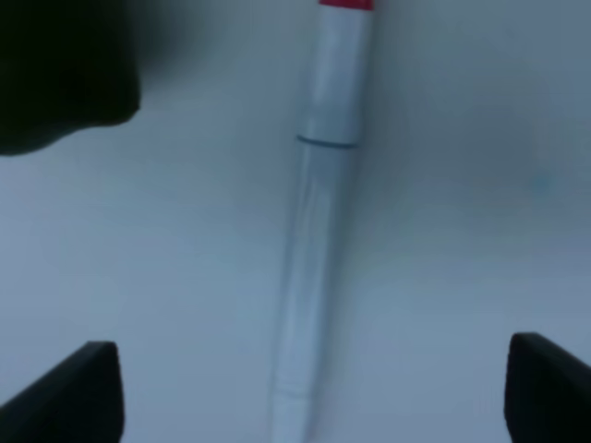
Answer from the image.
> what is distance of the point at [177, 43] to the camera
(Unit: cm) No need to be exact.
I'd estimate 16 centimetres.
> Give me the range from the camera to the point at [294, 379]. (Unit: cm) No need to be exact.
Somewhere near 20 centimetres.
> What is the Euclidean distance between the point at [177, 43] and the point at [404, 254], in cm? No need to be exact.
~9 centimetres
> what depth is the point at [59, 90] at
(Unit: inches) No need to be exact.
It's 5 inches away.
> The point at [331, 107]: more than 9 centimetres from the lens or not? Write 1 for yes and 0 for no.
1
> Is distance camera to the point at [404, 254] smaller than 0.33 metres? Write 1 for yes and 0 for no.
1
